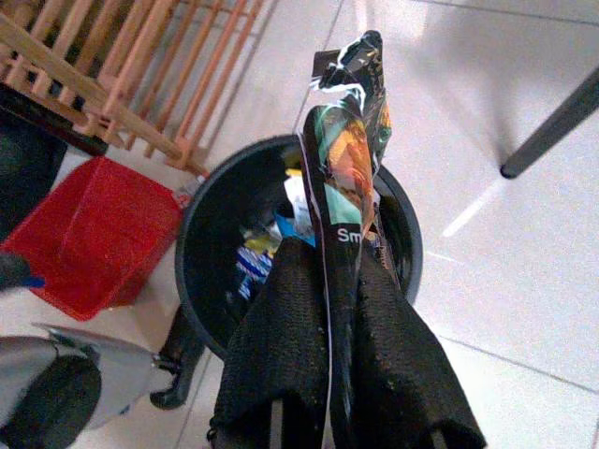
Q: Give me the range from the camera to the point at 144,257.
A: The point at 144,257 lies at roughly 63.3 centimetres from the camera.
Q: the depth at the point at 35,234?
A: The z-distance from the camera to the point at 35,234 is 68.0 centimetres.
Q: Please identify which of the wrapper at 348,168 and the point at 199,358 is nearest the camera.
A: From the camera's viewpoint, the closer of the wrapper at 348,168 and the point at 199,358 is the wrapper at 348,168.
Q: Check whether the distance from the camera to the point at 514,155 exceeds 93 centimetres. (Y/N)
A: N
